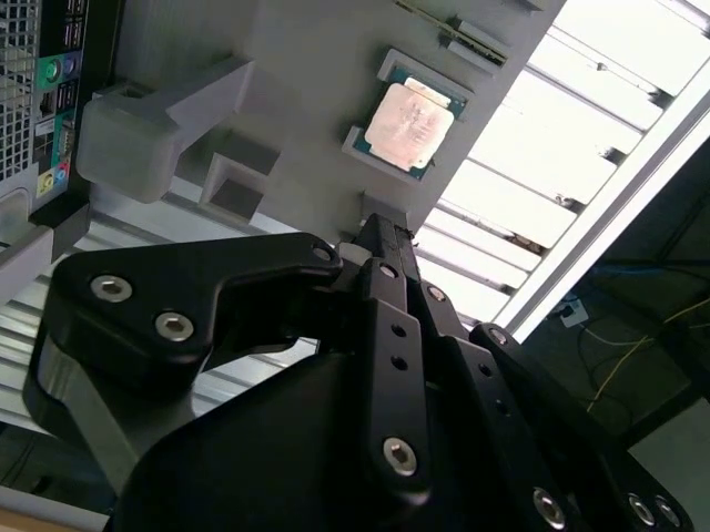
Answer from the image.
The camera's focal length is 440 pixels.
What's the straight distance from the spot at (382, 232) over to the spot at (340, 149)? (in centimeters) Answer in JSON. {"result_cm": 14.6}
How distant is the spot at (267, 153) from the spot at (209, 34)? (in centimeters) Answer in JSON. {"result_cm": 7.4}
How far from the camera would you say the spot at (209, 34) is? (in centimeters) Answer in JSON. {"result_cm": 25.0}
Quick one: depth of the spot at (353, 101)? (in centimeters) Answer in JSON. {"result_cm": 26.7}
Which is further into the scene, the spot at (267, 153) or the spot at (371, 390)? Answer in JSON. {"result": "spot at (267, 153)"}
What's the distance to the spot at (663, 253) from the camera position? (in centimeters) Answer in JSON. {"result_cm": 118.5}
For this image, determine the depth of the spot at (382, 232). (in centimeters) Answer in JSON. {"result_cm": 15.2}
Estimate the camera's range to the spot at (340, 149). (in centimeters) Answer in JSON. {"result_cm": 28.3}
